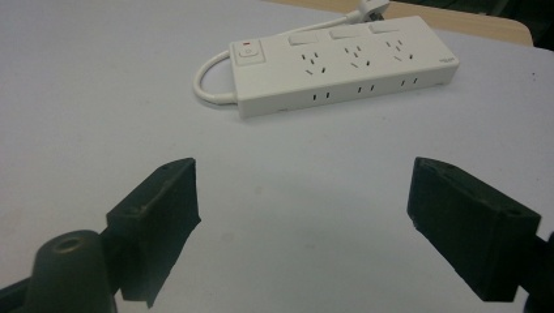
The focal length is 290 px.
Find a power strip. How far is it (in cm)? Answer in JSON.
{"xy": [302, 69], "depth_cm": 26.6}
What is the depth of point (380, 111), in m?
0.267
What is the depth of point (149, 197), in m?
0.072
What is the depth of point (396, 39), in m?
0.287
